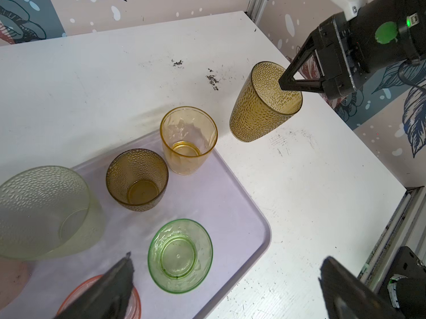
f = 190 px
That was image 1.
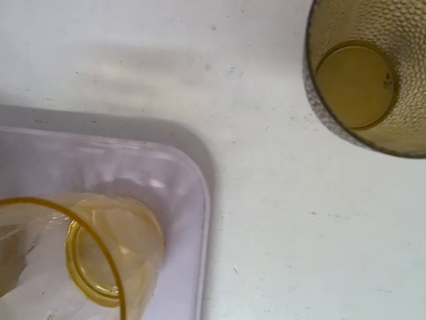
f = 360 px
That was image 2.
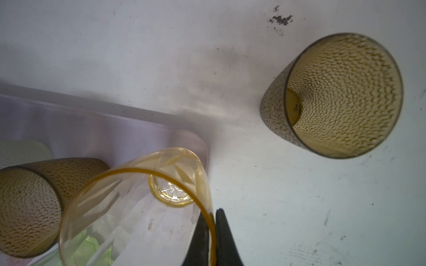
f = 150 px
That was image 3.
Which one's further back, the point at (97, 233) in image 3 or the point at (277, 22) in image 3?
The point at (277, 22) in image 3

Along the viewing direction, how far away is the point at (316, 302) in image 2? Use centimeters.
22.3 cm

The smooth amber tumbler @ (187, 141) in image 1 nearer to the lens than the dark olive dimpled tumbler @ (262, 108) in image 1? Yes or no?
No

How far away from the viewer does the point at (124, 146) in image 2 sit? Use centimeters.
23.3 cm

